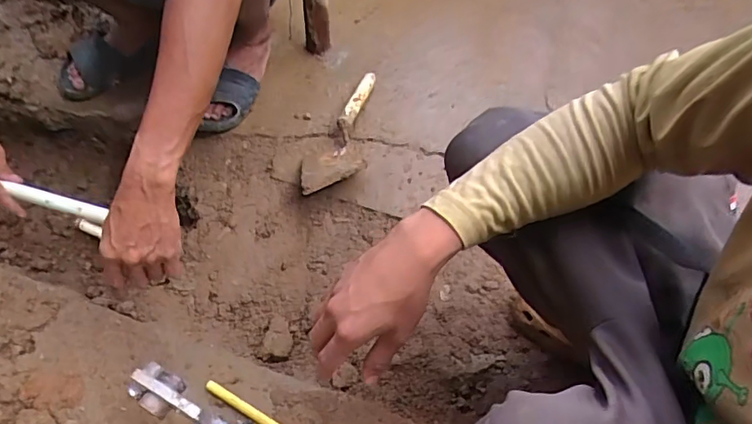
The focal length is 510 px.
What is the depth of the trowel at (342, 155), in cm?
87.9
